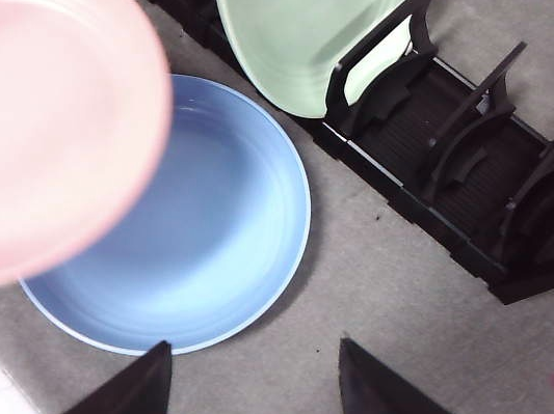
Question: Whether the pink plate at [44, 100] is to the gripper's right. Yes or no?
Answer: No.

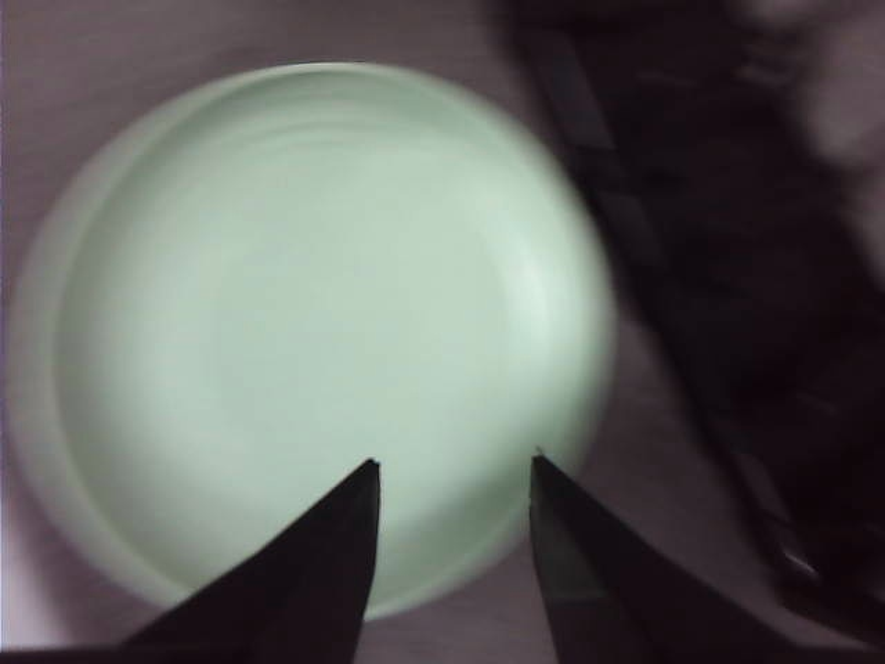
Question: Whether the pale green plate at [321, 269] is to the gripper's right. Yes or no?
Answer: No.

